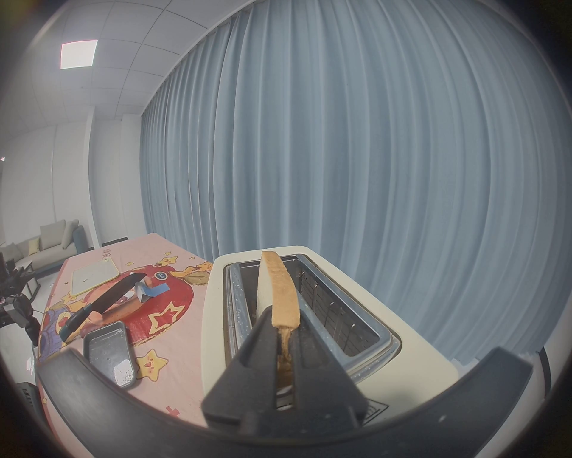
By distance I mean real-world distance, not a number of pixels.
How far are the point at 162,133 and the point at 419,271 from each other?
296.6 centimetres

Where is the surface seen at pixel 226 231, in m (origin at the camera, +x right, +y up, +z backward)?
(-0.454, -0.021, -1.142)

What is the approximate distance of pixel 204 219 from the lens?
1.268m

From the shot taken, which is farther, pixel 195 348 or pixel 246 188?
pixel 246 188

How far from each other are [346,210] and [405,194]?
0.280 metres

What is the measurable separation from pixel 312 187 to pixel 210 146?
2.877ft

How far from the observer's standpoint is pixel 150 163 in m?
1.979

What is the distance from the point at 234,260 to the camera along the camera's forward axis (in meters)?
0.178

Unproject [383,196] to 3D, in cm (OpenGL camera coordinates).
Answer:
(43.0, 13.9, -60.2)

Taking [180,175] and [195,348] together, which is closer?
[195,348]

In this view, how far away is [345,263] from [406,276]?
31.7cm

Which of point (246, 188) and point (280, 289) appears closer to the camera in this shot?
point (280, 289)

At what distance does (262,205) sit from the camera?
0.915 meters

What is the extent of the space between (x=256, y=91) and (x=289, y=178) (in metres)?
0.649

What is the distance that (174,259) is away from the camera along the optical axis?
0.493 meters

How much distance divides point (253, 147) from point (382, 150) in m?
0.761

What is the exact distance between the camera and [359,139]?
23.41 inches

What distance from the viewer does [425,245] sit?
1.805ft

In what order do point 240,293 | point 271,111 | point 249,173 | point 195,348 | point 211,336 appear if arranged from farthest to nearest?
point 249,173
point 271,111
point 195,348
point 240,293
point 211,336

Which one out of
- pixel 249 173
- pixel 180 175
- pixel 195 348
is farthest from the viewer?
pixel 180 175

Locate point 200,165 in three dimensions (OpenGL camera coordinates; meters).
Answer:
(-0.713, 0.532, -1.141)

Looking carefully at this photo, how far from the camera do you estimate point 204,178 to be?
3.792ft

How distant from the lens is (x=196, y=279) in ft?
1.274
